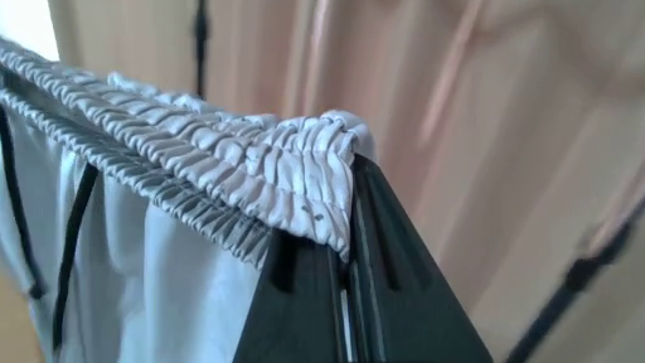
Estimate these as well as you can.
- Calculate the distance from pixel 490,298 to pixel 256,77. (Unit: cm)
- About 62.9 cm.
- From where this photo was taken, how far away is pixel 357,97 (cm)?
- About 78.0 cm.
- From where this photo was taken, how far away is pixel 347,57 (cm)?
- About 73.0 cm.
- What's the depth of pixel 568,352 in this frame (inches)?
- About 29.6 in.
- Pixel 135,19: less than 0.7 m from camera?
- No.
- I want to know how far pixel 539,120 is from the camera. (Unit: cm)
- About 61.9 cm.
